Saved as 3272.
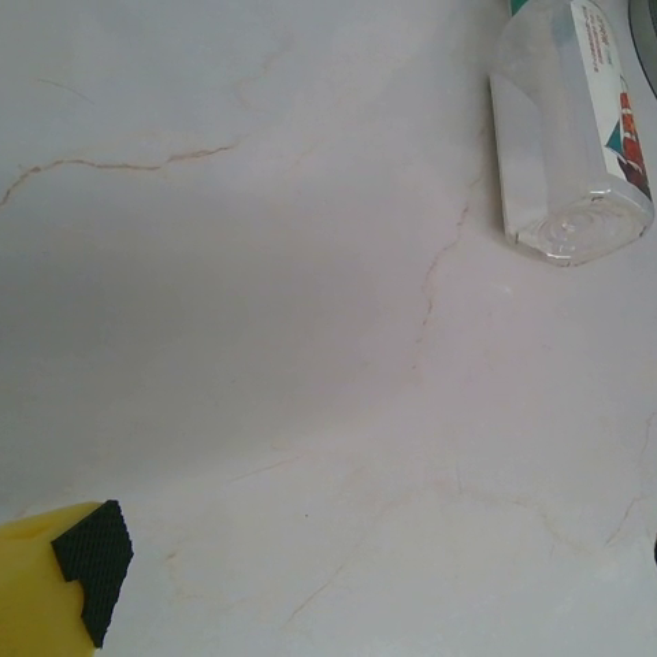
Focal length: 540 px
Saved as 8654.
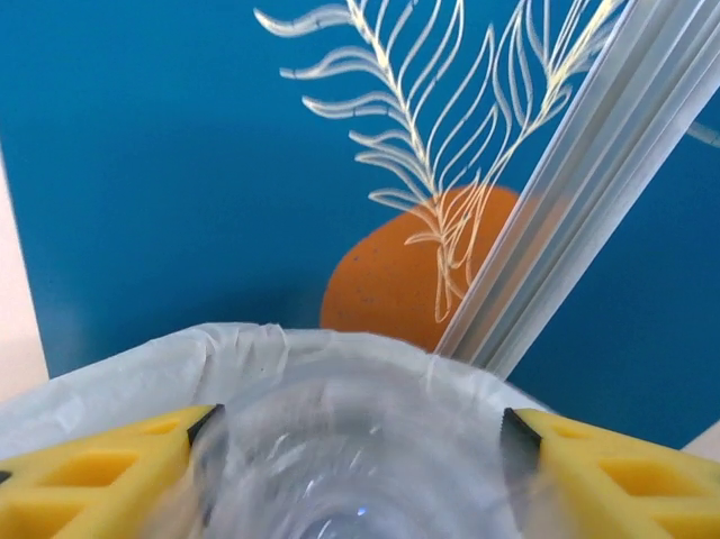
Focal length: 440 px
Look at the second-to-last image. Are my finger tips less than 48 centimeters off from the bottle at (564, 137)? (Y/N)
Y
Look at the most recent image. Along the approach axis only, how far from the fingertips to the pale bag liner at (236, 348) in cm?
6.2 centimeters in the pointing direction.
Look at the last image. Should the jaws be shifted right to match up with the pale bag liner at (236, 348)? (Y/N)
N
